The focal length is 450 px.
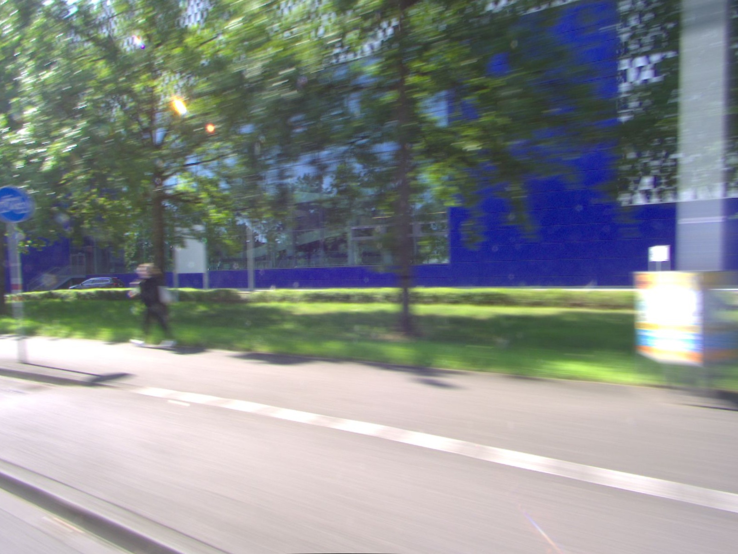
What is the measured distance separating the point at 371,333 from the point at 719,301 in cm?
780

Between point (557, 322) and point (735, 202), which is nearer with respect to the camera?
point (557, 322)

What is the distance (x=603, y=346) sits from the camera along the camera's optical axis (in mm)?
9305

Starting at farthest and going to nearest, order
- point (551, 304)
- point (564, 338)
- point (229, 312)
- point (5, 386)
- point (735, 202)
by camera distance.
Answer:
1. point (735, 202)
2. point (229, 312)
3. point (551, 304)
4. point (564, 338)
5. point (5, 386)

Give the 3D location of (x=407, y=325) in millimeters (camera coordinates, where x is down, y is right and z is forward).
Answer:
(1043, 848, 10267)

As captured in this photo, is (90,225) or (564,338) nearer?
(564,338)

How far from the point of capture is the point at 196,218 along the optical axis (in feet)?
59.2

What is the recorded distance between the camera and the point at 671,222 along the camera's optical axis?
26.8m

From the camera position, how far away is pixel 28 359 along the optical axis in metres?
7.80

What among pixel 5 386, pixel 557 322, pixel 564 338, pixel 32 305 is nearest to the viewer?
pixel 5 386

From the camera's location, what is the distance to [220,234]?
726 inches

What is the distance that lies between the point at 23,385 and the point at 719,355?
877 cm

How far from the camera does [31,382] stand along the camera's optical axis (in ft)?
21.5

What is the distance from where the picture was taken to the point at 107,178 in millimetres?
18780

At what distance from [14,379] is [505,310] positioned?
43.2 ft

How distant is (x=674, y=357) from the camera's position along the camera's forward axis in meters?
4.85

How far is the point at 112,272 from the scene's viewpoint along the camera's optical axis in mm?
54761

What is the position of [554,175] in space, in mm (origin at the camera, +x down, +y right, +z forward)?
(-2211, 4173, 10580)

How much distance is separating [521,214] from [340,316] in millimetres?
6973

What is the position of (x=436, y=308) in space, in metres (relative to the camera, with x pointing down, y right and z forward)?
(1.09, 2.39, 16.36)

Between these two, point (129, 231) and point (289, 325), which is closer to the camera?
point (289, 325)

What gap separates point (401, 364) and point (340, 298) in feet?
42.7

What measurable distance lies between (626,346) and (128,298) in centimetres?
2481
